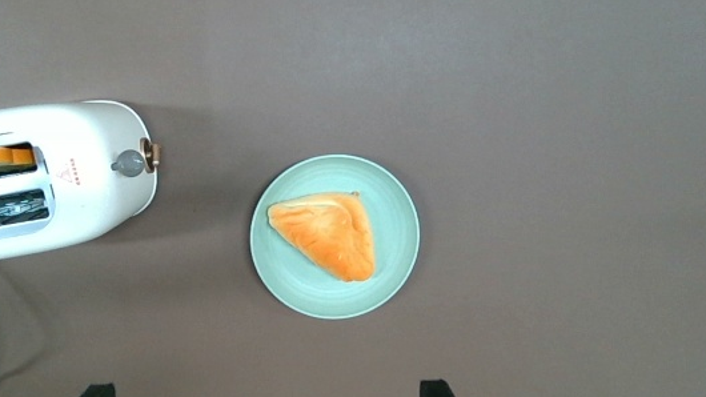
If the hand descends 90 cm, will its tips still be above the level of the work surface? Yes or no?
no
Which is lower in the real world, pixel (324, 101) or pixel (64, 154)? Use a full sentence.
Of pixel (324, 101) and pixel (64, 154), pixel (324, 101) is lower.
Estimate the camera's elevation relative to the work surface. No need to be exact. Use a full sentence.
The camera is 61 cm above the work surface.
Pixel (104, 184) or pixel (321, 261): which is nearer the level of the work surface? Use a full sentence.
The one that's lower is pixel (321, 261).
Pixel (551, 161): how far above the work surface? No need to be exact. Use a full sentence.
Relative to the work surface, the height of pixel (551, 161) is 0 cm.
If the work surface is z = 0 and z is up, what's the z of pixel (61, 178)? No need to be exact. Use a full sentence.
Relative to the work surface, the height of pixel (61, 178) is 16 cm.
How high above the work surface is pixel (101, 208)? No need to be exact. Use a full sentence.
Measured up from the work surface, pixel (101, 208) is at 16 cm.
